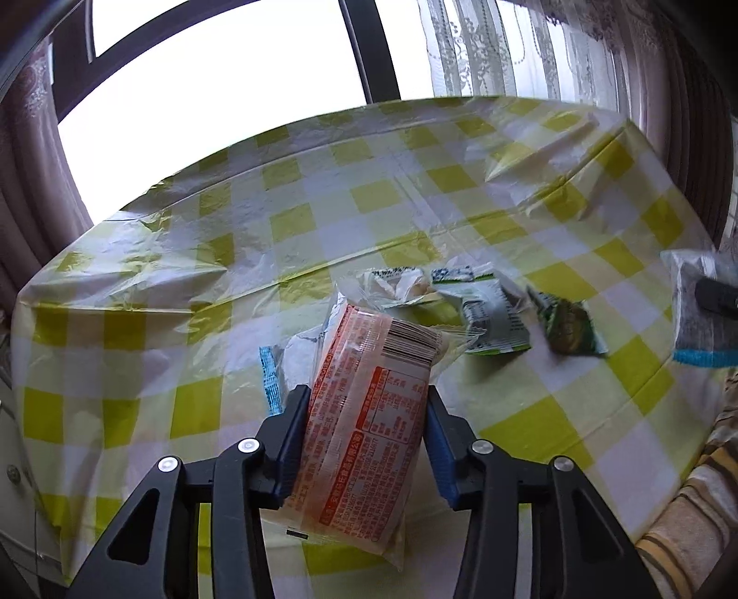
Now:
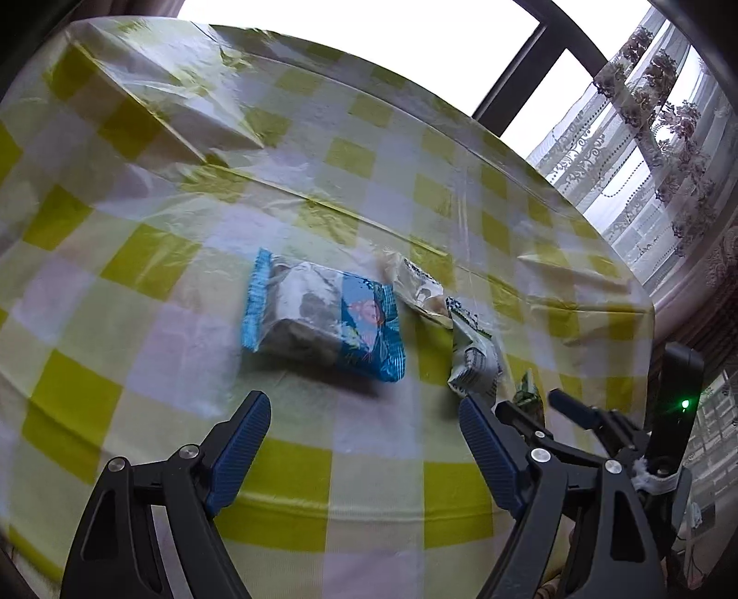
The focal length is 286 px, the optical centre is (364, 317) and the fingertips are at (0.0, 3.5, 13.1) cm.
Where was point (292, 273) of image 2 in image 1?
[286, 352]
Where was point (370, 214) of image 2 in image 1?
[334, 255]
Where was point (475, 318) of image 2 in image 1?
[468, 270]
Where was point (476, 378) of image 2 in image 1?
[488, 326]
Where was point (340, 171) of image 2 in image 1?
[291, 240]
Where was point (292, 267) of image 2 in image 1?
[284, 347]
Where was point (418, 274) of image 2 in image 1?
[390, 275]
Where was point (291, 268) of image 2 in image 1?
[284, 349]
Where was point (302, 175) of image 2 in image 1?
[266, 267]
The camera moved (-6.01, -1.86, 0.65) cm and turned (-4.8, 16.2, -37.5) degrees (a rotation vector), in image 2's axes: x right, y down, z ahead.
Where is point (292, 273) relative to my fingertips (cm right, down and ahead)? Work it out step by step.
Same point in image 1: (286, 352)
Lens distortion: small
Without the rotation = (286, 352) rotated by (4.8, -16.2, 37.5) degrees = (197, 243)
Shift in x = 197 − 292 = -95 px
Pixels from centre = 197 − 364 = -167 px
Depth = (focal length × move right − pixels from centre × move ahead) ÷ shift = (286 × (-6.01) − (-167) × 0.65) ÷ (-95) = (-1718.86 − (-108.55)) ÷ (-95) = -1610.31 ÷ (-95) = 17.0 cm
Right of the camera ≈ -4.4 cm
Down from the camera ≈ -2.7 cm
From the fingertips = (right, down, depth) − fingertips = (-4.4, -2.7, 17.0) − (0.0, 3.5, 13.1) = (-4.4, -6.2, 3.9) cm
Is that point where the fingertips would close? no
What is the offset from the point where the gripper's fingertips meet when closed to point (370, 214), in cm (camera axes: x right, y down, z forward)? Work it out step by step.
Same point in image 1: (334, 255)
Lens distortion: small
Without the rotation = (334, 255) rotated by (4.8, -16.2, 37.5) degrees = (309, 195)
Shift in x = 309 − 370 = -61 px
Pixels from centre = 309 − 364 = -55 px
Depth = (focal length × move right − pixels from centre × move ahead) ÷ shift = (286 × (-6.01) − (-55) × 0.65) ÷ (-61) = (-1718.86 − (-35.75)) ÷ (-61) = -1683.11 ÷ (-61) = 27.6 cm
Right of the camera ≈ 0.6 cm
Down from the camera ≈ -10.4 cm
From the fingertips = (right, down, depth) − fingertips = (0.6, -10.4, 27.6) − (0.0, 3.5, 13.1) = (0.6, -13.9, 14.5) cm
Is that point where the fingertips would close? no
